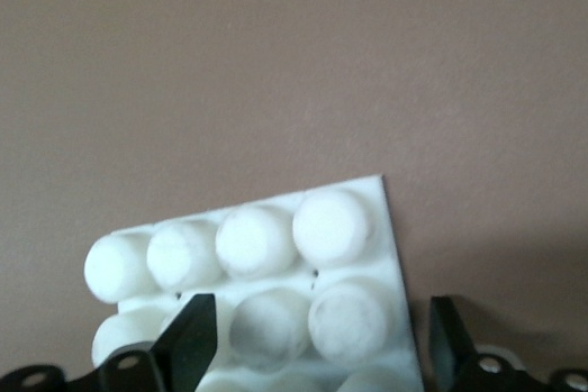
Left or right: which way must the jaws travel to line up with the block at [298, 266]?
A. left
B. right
A. left
